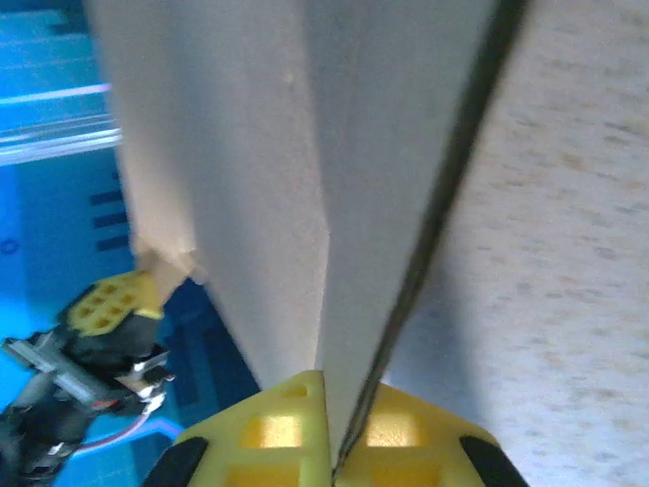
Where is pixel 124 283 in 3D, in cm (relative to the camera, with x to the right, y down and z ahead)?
(-16.1, 2.9, 31.5)

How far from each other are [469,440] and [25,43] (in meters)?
0.703

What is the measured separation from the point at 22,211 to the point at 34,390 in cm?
48.9

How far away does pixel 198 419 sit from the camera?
0.572 metres

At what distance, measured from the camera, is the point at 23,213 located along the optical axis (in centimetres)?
64.0

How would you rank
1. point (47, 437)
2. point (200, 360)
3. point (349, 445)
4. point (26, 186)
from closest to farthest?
point (349, 445)
point (47, 437)
point (200, 360)
point (26, 186)

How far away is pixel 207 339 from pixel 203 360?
0.032 metres

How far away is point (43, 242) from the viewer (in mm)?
627

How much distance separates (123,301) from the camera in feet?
0.999

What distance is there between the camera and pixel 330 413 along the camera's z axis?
2.82 inches

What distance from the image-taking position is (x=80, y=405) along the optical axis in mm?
278

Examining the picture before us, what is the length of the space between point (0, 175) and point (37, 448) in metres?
0.576

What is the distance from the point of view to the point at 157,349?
1.250ft

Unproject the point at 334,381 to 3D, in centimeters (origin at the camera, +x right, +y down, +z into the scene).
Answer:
(0.2, 2.9, 8.4)

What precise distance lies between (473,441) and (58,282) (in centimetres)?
70.2

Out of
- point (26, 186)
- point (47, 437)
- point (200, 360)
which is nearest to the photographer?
point (47, 437)

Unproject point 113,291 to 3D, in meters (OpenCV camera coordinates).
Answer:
(-0.169, 0.035, 0.313)

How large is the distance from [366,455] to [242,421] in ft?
0.076

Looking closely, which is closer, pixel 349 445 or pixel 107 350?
pixel 349 445

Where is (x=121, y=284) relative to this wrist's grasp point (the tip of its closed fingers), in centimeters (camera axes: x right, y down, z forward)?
(-16.4, -0.5, 22.1)

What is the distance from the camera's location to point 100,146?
69.2 cm

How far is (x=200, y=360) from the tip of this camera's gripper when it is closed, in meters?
0.559

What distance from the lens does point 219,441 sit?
0.063 m

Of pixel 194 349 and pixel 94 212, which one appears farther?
pixel 94 212

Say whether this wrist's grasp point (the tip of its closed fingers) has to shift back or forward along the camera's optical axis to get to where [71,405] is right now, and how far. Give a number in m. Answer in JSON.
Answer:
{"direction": "forward", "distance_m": 0.189}

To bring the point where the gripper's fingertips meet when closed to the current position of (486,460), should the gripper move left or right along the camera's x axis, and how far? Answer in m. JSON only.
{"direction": "right", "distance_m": 0.022}

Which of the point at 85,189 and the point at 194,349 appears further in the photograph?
the point at 85,189
